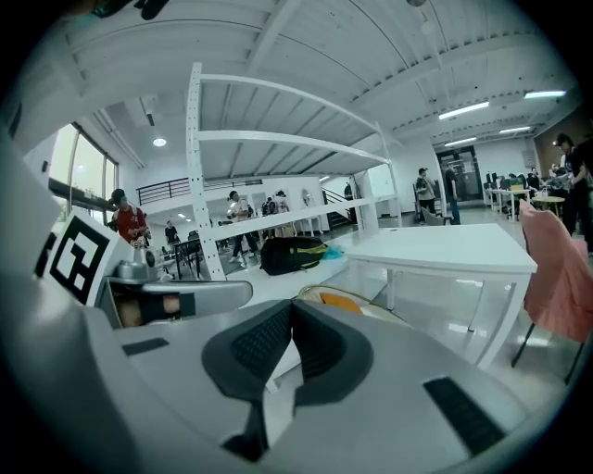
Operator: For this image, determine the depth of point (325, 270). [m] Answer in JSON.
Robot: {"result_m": 0.811}
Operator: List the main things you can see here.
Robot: White shelf rack, white table, black bag, people, pink-covered chair, gripper
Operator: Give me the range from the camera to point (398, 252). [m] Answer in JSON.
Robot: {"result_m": 0.533}
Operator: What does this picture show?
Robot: It shows a wide fisheye view from a gripper facing a white rack and a white table in a large room with people in the background.
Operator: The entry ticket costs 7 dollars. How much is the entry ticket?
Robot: 7 dollars
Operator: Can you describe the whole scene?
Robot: A gripper with dark jaws is in the foreground of a large, bright indoor room. In front of it are a tall white metal rack with a black bag low down near it, a white table, and a chair with something pink over it. Several people are standing around in the background under a white ceiling with strip lights.
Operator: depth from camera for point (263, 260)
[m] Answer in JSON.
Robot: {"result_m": 0.858}
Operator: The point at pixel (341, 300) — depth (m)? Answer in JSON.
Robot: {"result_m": 0.582}
